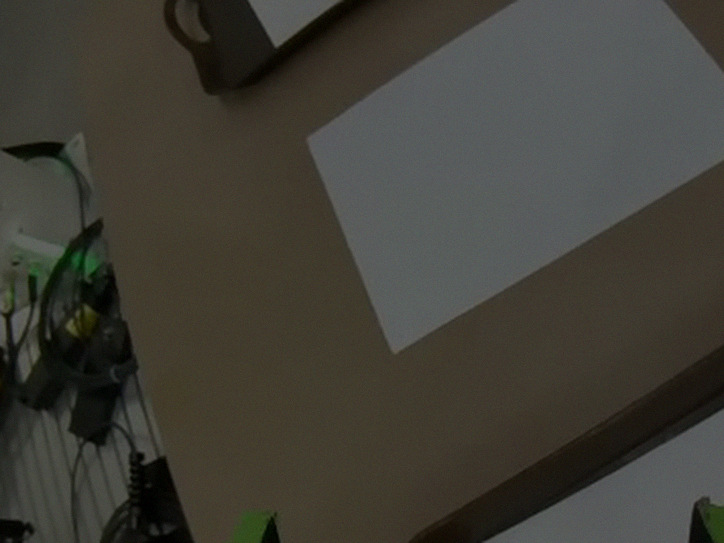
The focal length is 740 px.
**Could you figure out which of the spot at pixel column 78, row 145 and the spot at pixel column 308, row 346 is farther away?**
I think the spot at pixel column 78, row 145.

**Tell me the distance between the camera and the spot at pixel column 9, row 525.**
It's 73 cm away.

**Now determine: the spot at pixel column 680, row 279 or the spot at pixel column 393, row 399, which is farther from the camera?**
The spot at pixel column 393, row 399, by depth.

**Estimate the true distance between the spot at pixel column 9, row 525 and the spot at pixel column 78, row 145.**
About 55 cm apart.

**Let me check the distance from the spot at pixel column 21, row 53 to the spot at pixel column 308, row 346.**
Approximately 295 cm.

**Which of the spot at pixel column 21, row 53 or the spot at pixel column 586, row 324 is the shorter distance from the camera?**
Should be the spot at pixel column 586, row 324.

